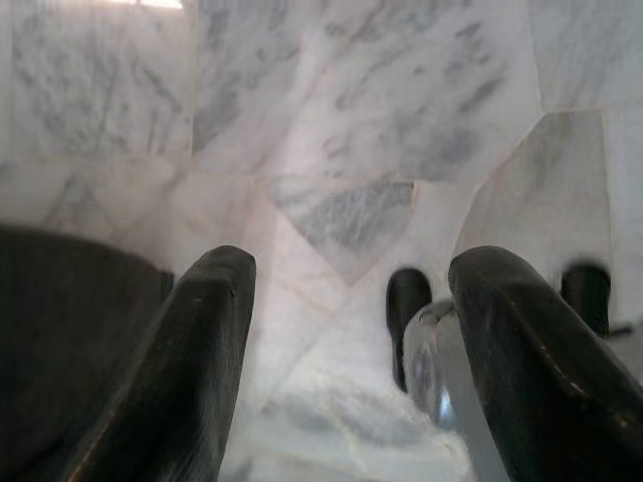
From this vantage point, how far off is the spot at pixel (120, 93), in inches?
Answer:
26.1
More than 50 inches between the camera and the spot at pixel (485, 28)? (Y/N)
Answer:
N
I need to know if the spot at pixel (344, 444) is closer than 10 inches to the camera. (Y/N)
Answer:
N
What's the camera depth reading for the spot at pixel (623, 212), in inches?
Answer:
23.4
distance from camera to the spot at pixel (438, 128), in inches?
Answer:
24.2
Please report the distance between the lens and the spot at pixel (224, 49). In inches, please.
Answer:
25.3
